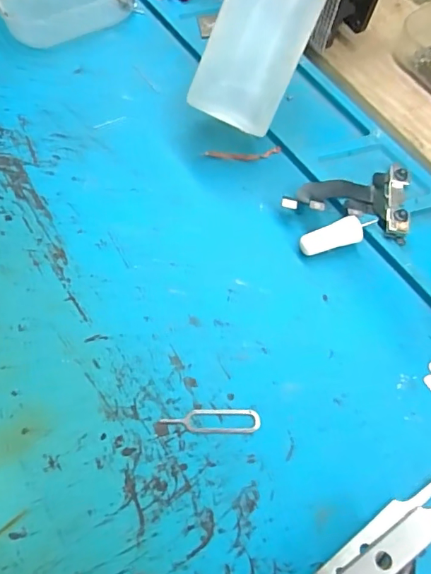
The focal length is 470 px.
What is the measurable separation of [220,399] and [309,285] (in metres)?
0.055

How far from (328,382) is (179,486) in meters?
0.062

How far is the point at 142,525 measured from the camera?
0.476ft

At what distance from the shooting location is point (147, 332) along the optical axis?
170 mm

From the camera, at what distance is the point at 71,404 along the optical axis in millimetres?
159

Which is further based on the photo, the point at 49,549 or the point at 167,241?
the point at 167,241

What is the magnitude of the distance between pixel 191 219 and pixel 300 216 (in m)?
0.044

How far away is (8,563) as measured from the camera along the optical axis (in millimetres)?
140

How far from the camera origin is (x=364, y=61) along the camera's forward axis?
234 mm

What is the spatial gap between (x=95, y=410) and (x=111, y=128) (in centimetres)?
12.0

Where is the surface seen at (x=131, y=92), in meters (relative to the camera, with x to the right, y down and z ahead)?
(-0.038, -0.088, 0.214)

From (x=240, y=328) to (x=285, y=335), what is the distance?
0.017 meters

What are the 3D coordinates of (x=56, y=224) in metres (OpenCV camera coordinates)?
(-0.063, -0.025, 0.186)

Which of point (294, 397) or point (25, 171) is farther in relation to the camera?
point (25, 171)

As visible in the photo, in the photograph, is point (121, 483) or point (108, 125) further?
point (108, 125)

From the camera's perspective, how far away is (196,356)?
0.167m

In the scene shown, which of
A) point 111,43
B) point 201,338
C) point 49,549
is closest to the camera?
point 49,549

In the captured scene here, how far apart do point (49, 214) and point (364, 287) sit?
126 mm

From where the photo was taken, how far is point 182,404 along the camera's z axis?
0.160 m

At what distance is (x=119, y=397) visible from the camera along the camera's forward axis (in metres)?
0.160

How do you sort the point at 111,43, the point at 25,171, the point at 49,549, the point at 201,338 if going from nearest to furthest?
the point at 49,549
the point at 201,338
the point at 25,171
the point at 111,43

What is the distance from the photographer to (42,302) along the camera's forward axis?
0.173 meters

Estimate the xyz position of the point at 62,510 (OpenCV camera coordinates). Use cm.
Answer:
(-4.7, 6.9, 14.6)
